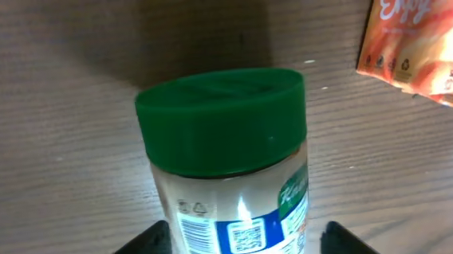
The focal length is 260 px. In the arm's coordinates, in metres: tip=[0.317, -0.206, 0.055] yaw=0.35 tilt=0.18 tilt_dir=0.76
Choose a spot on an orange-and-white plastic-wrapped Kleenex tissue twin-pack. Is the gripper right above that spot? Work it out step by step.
Orange-and-white plastic-wrapped Kleenex tissue twin-pack: pixel (429, 52)
Going straight down, the gripper lands at: (241, 235)
Gap right in the image ~ 0.073 m
Gap up in the image ~ 0.064 m
Image right, in the arm's axes = (cos(yaw), sin(yaw)) = (cos(0.35), sin(0.35)) = (0.939, 0.343)
Image up, in the arm's axes = (-sin(yaw), cos(yaw)) = (-0.343, 0.939)
Move = gap right * image right + gap up * image up = 0.073 * (0.939, 0.343) + 0.064 * (-0.343, 0.939) = (0.047, 0.085) m
Goal = tip + move = (0.317, -0.206) + (0.047, 0.085) = (0.364, -0.121) m
Distance to move = sqrt(0.047**2 + 0.085**2) = 0.097 m
Lined up (within 0.02 m)? 0.097 >= 0.02, so no
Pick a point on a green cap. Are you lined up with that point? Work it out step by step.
Green cap: pixel (222, 119)
Going straight down, the gripper lands at: (241, 235)
Gap right in the image ~ -0.007 m
Gap up in the image ~ 0.046 m
Image right, in the arm's axes = (cos(yaw), sin(yaw)) = (cos(0.35), sin(0.35)) = (0.939, 0.343)
Image up, in the arm's axes = (-sin(yaw), cos(yaw)) = (-0.343, 0.939)
Move = gap right * image right + gap up * image up = -0.007 * (0.939, 0.343) + 0.046 * (-0.343, 0.939) = (-0.022, 0.041) m
Goal = tip + move = (0.317, -0.206) + (-0.022, 0.041) = (0.295, -0.165) m
Distance to move = sqrt((-0.022)**2 + 0.041**2) = 0.047 m
Lined up (within 0.02 m)? 0.047 >= 0.02, so no
